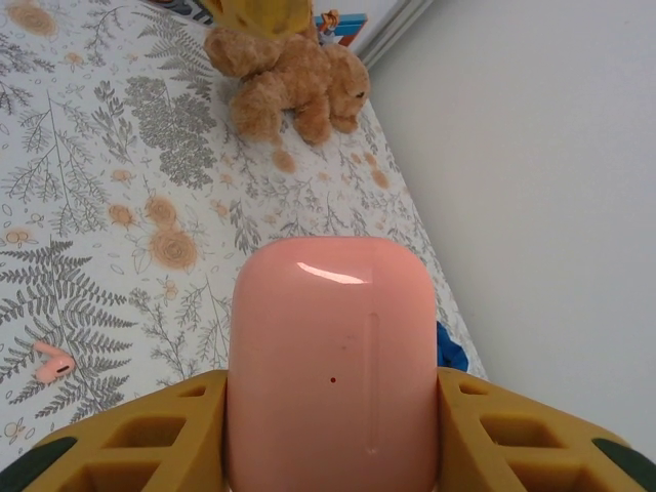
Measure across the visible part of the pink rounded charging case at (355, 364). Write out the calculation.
Real size ≈ 4.3 cm
Endpoints: (229, 364), (436, 364)
Size in pixels = 436 - 229 = 207 px
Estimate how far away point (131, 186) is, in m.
0.395
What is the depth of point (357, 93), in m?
0.640
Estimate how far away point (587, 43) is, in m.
0.566
